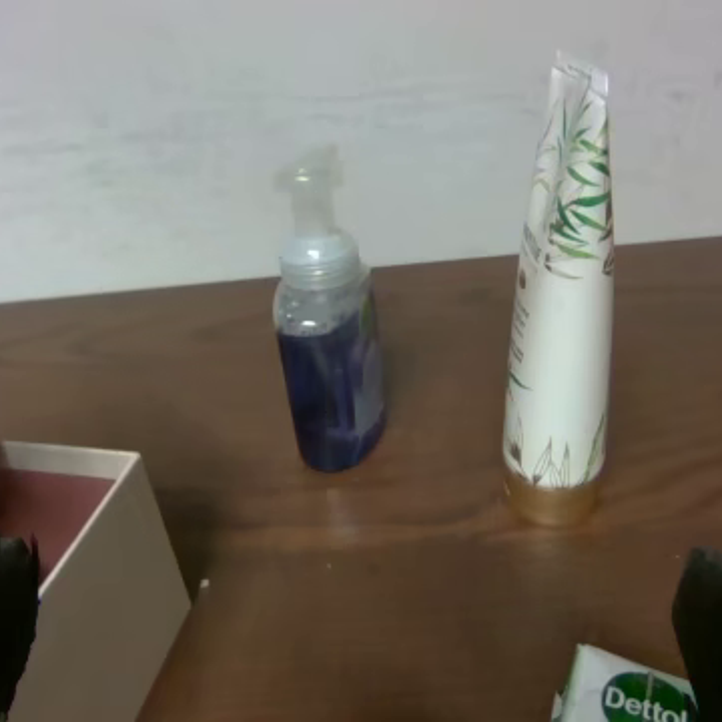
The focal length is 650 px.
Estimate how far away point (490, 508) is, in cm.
33.6
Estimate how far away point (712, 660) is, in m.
0.09
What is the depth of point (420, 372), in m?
0.45
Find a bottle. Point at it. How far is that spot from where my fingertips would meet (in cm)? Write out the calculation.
Where the fingertips would meet: pixel (351, 597), depth ≈ 9.5 cm
Bottle: pixel (325, 311), depth ≈ 32.6 cm
Ahead = object depth − fingertip depth = 32.6 − 9.5 = 23.1 cm
Right of the fingertips ≈ -1.3 cm
Down from the fingertips ≈ -5.8 cm
Straight-line distance = √(ahead² + right² + down²) = √(23.1² + (-1.3)² + (-5.8)²) = 23.9 cm
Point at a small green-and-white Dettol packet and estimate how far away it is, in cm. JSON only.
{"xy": [620, 690], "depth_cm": 21.6}
